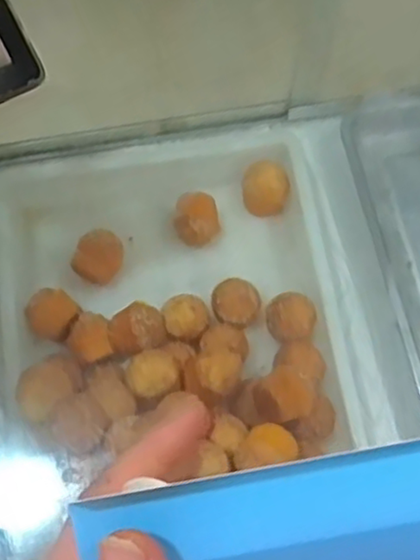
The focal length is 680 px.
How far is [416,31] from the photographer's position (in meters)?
1.585

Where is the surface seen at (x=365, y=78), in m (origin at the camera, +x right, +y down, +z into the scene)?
(0.380, -0.488, 1.694)

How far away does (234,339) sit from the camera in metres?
0.764

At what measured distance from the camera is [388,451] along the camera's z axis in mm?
186

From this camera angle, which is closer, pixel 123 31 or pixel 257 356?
pixel 257 356

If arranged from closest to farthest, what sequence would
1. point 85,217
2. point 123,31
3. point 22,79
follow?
1. point 22,79
2. point 85,217
3. point 123,31

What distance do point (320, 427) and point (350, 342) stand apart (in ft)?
0.456

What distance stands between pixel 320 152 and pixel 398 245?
0.522ft

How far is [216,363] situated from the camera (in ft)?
2.327

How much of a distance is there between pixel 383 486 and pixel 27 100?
1711mm

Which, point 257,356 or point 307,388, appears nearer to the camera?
point 307,388

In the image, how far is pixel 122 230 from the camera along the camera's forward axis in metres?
0.870

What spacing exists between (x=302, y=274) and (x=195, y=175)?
7.24 inches

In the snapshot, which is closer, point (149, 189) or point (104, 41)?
point (149, 189)

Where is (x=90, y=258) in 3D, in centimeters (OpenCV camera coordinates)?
(-14.3, -2.4, 81.7)

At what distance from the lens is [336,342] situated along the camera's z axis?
2.420ft

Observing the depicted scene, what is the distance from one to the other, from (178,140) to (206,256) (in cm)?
17.8

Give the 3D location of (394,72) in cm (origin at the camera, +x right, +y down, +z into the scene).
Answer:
(44.4, -49.7, 167.7)

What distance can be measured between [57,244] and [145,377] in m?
0.252

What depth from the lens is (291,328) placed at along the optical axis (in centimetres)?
76.5

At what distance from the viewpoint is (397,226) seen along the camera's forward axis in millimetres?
865

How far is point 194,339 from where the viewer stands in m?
0.767

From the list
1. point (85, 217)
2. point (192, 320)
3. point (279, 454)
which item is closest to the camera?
point (279, 454)
